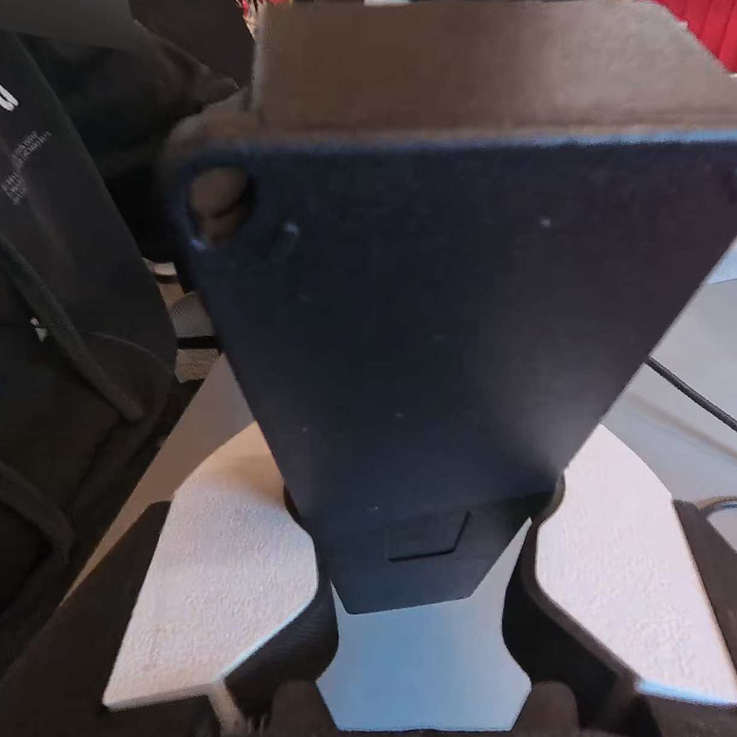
What's the range from the camera to pixel column 246, row 635? Measure in millimeters. Say it as you would aloud.
Sixty-five millimetres
What's the range from the camera to the hub at column 466, row 322? Measure in millimeters. Say it as you would aloud.
Forty-five millimetres
What's the range from the camera to pixel column 388, row 490? Measure in millimeters. Say it as you would aloud.
Seventy-five millimetres
What's the range from the camera to pixel column 112, row 107? Measure in millimeters. Say it as you would aloud.
Three hundred fifty-seven millimetres
